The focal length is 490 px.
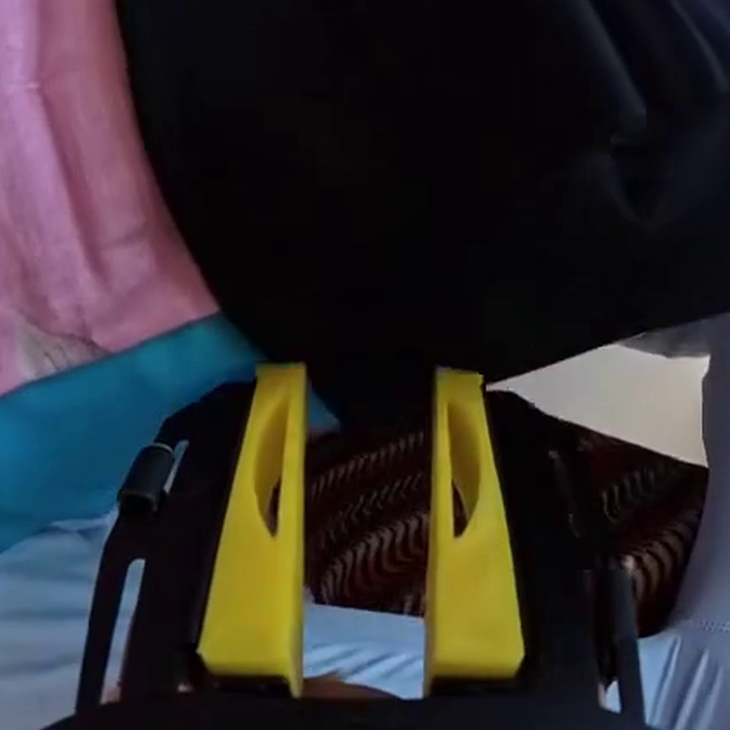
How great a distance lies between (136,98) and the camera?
0.09 metres

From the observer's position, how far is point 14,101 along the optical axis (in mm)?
81

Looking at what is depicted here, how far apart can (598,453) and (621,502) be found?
74mm

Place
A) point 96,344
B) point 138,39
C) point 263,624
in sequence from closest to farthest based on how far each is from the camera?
point 263,624 → point 138,39 → point 96,344

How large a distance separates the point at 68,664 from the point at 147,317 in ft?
0.37

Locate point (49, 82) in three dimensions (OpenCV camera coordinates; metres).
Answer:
(-0.069, -0.061, 0.083)

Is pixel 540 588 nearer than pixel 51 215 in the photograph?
Yes

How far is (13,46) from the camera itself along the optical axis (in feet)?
0.25

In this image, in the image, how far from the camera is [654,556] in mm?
282

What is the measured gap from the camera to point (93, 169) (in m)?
0.09

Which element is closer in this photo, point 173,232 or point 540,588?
point 540,588

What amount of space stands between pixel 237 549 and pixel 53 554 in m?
0.14

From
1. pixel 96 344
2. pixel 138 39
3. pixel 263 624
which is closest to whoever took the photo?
pixel 263 624

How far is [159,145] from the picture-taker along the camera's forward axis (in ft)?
0.32

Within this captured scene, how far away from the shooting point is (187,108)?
0.310 feet

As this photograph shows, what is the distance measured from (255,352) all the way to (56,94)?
0.08m

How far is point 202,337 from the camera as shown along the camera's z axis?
12.4 cm

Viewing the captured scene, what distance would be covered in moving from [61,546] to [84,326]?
4.42 inches

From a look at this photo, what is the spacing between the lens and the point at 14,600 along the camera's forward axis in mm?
129

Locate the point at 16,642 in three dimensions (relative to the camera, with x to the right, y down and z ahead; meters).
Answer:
(-0.110, 0.087, 0.116)

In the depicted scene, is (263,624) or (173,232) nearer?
(263,624)

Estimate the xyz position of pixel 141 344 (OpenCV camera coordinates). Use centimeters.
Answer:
(-5.6, -0.5, 11.6)
